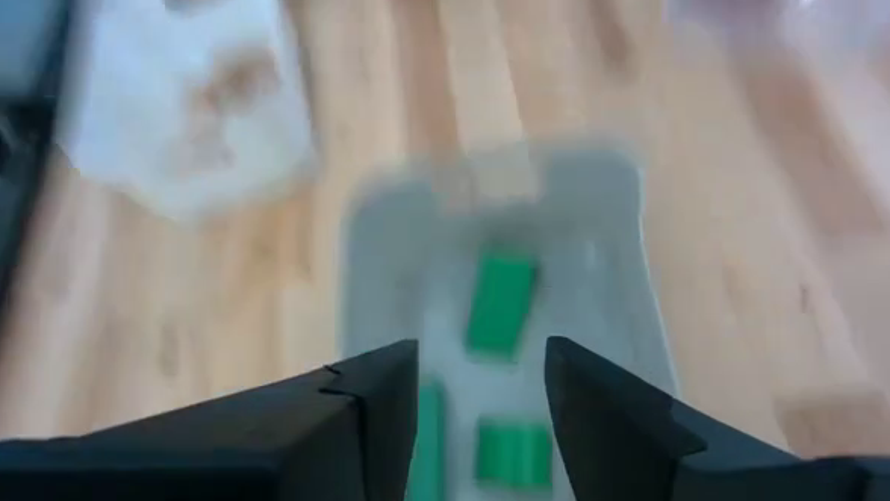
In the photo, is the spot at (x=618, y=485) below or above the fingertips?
Below.
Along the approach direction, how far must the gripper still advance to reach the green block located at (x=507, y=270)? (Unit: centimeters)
15.7 cm.
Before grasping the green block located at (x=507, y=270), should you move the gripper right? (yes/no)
Yes.
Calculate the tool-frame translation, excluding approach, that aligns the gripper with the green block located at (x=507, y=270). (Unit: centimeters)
Right by 2.8 cm, then down by 3.3 cm.
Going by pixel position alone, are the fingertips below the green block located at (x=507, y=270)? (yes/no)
Yes.
